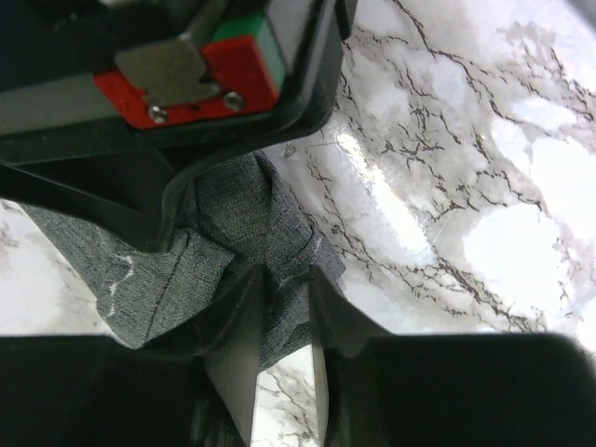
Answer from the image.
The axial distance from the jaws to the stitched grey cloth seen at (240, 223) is 21 mm.
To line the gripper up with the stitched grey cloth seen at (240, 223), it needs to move 19 mm left.
